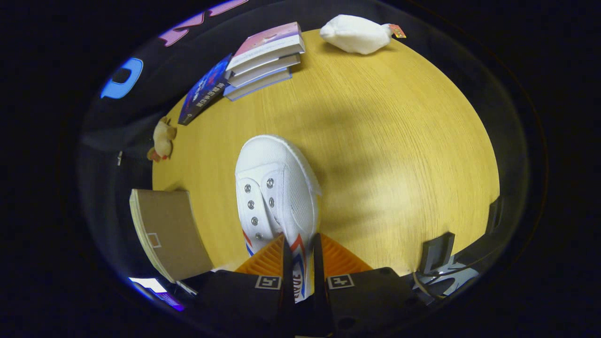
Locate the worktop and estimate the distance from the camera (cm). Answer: (398, 141), 19 centimeters
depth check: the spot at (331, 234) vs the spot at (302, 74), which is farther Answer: spot at (302, 74)
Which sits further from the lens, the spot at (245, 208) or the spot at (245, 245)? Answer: spot at (245, 245)
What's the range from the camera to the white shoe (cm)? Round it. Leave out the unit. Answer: 13
